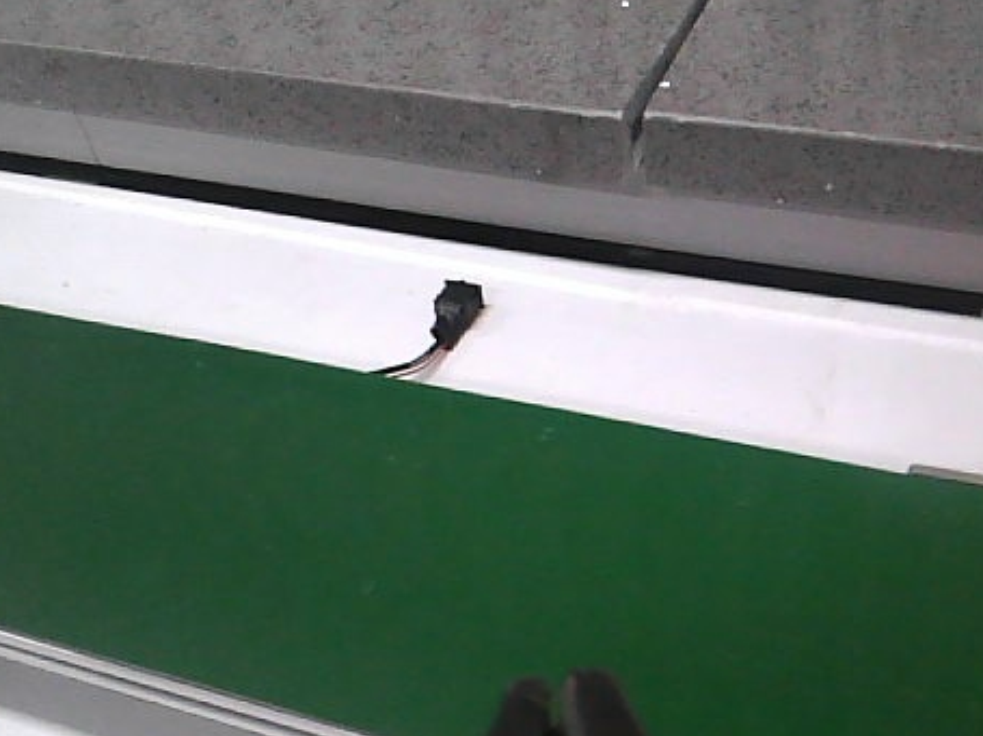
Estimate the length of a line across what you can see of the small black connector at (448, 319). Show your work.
Actual size ≈ 3.6 cm
Edges: (436, 339), (471, 284)
Size in pixels = √((471 - 436)² + (339 - 284)²) = 65 px
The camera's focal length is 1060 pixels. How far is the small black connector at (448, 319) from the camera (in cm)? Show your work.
Depth = focal length · actual size / size in pixels = 1060 · 3.6 / 65 = 58.7 cm
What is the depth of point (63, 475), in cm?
41.5
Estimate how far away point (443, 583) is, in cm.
36.2
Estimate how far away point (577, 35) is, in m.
0.56
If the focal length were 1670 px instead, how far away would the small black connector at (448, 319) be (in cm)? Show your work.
Depth = focal length · actual size / size in pixels = 1670 · 3.6 / 65 = 92.5 cm
